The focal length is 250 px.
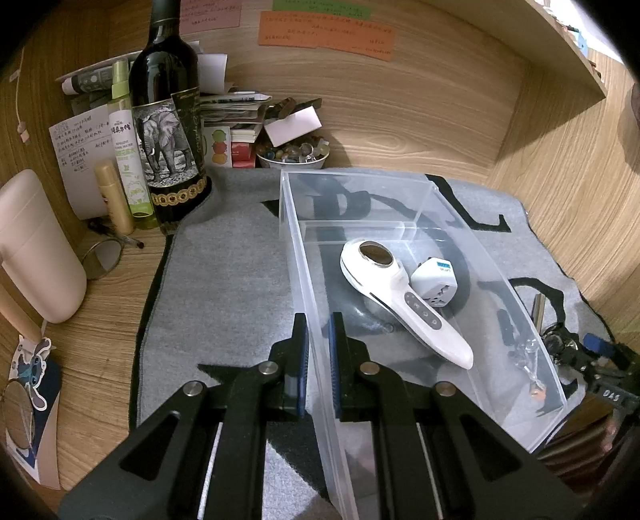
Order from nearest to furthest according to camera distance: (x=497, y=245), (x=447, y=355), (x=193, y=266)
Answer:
(x=447, y=355) → (x=193, y=266) → (x=497, y=245)

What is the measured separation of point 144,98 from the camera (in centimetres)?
13.6

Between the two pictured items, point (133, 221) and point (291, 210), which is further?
point (133, 221)

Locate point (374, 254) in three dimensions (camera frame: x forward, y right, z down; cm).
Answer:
(20.0, 4.5, -0.4)

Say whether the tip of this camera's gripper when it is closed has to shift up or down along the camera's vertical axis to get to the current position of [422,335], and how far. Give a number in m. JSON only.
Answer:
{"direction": "down", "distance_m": 0.026}

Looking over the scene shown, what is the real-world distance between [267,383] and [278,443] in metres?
0.10

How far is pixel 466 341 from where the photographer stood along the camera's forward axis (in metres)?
0.19

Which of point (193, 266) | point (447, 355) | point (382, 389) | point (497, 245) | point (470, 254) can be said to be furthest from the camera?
point (497, 245)

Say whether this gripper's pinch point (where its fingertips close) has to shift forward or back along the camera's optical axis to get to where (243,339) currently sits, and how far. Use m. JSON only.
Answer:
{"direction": "forward", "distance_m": 0.045}

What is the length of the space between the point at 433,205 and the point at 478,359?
0.535 feet

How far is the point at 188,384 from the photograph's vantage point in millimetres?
64

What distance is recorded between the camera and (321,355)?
103 mm

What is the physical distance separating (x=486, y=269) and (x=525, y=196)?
379mm

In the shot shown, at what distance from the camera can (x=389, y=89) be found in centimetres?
33.0

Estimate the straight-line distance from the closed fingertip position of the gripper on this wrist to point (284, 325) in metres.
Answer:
0.07

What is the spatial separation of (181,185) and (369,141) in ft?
1.07

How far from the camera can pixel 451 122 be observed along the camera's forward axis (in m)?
0.38

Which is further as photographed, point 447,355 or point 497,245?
point 497,245

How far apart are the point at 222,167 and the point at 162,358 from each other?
0.769ft

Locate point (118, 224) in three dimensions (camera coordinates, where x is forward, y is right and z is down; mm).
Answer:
(232, -258, -44)

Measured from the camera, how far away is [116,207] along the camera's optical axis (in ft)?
0.71

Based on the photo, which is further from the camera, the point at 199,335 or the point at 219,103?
the point at 219,103

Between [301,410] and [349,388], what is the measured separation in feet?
0.06

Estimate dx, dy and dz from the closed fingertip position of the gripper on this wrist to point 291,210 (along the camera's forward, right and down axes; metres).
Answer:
(0.043, -0.021, -0.070)

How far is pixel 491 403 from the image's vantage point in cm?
14.9

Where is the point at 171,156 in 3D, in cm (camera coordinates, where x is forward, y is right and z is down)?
(18.1, -13.8, -9.4)

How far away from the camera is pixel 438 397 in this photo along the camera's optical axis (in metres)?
0.06
